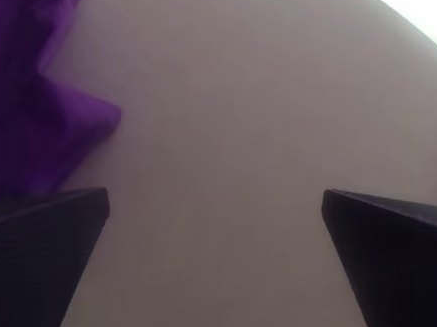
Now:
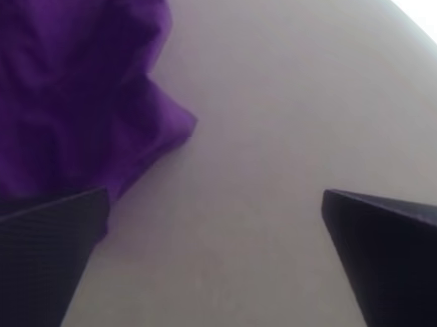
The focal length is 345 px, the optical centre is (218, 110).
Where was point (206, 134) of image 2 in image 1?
[134, 124]
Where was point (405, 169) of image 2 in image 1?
[356, 136]
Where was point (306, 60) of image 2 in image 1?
[236, 37]
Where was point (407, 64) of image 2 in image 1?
[352, 27]
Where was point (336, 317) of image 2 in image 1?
[291, 300]
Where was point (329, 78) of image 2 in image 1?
[262, 52]
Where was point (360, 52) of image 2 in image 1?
[297, 21]
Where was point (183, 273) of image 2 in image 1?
[122, 264]
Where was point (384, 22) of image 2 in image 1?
out of view
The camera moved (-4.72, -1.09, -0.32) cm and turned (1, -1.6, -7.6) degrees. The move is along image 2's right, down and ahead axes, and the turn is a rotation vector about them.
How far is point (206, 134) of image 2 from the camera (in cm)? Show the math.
In image 1: (134, 124)
Lens distortion: small
Without the rotation = (134, 124) rotated by (-1, 1.6, 7.6) degrees = (143, 119)
Shift in x = 143 - 206 = -63 px
Pixels from centre = 143 - 218 = -75 px
Depth = (focal length · move right - pixels from centre · move ahead) / shift = (345 · (-4.72) - (-75) · (-0.32)) / (-63) = (-1628.4 - 24) / (-63) = -1652.4 / (-63) = 26.2 cm
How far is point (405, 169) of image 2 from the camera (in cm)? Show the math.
In image 1: (356, 136)
Lens distortion: too large to triangulate
Depth ≈ 27.2 cm
